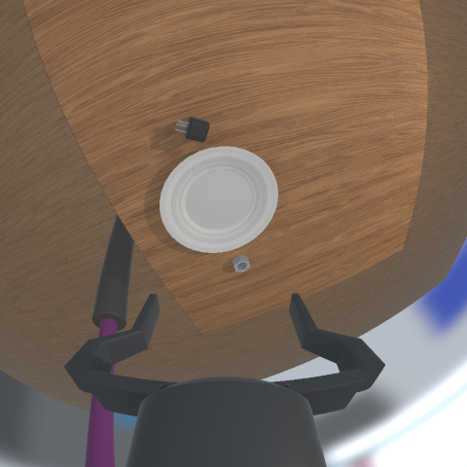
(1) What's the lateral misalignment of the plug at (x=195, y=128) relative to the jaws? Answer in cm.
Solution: 3.8 centimetres to the left
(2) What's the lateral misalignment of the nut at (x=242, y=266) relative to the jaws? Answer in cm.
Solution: 3.9 centimetres to the right
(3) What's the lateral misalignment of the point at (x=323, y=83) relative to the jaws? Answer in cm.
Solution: 16.4 centimetres to the right
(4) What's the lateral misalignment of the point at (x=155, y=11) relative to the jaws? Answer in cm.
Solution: 9.2 centimetres to the left
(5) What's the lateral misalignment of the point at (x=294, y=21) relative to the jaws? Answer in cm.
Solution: 10.5 centimetres to the right
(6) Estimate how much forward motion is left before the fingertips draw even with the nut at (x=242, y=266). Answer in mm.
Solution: 346 millimetres
